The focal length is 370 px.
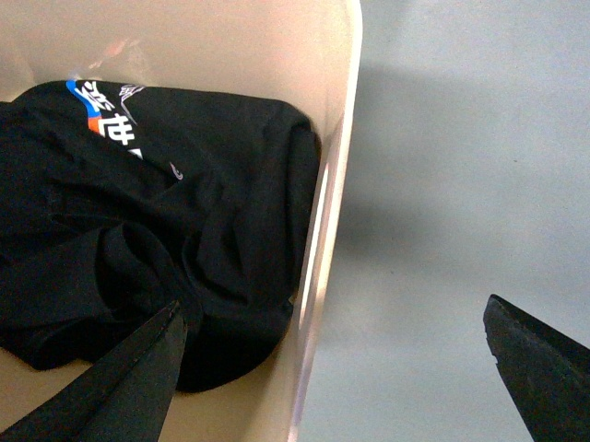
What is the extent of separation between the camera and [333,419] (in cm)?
34.5

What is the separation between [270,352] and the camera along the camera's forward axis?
0.291 m

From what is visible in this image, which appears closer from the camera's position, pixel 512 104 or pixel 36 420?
pixel 36 420

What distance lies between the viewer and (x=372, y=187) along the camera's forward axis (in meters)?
0.356

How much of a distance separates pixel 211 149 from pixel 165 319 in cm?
21.1

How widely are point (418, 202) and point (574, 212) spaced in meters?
0.153

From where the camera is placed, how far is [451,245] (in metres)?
0.352

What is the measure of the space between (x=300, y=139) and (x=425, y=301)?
201 mm

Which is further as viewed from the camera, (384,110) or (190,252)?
(384,110)

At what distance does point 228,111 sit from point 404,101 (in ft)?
0.598

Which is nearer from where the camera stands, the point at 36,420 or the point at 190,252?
the point at 36,420

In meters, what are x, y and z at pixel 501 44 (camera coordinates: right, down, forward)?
(0.207, -0.182, 0.364)

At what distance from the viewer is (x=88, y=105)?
0.316 metres

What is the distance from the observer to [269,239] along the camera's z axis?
0.247 m

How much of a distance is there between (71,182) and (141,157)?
0.198 feet

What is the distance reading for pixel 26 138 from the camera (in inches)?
11.81

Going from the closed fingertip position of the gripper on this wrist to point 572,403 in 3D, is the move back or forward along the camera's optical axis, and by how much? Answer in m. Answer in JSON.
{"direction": "back", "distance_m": 0.029}

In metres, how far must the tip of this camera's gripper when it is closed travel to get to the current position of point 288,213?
0.156

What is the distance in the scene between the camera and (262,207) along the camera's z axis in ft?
0.822

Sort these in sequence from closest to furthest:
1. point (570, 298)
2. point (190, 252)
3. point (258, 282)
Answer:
point (258, 282) → point (190, 252) → point (570, 298)

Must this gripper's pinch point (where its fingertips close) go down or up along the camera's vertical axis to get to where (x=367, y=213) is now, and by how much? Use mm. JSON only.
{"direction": "up", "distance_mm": 34}

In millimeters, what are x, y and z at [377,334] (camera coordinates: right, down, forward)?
(78, 104, 349)

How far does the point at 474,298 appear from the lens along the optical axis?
34.9cm

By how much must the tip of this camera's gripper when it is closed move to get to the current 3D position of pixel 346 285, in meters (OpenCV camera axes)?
(0.040, 0.035, 0.251)

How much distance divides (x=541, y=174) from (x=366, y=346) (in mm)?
240

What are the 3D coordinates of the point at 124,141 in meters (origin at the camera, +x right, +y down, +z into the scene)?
(-0.146, -0.072, 0.313)

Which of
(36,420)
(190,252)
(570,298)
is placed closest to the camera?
(36,420)
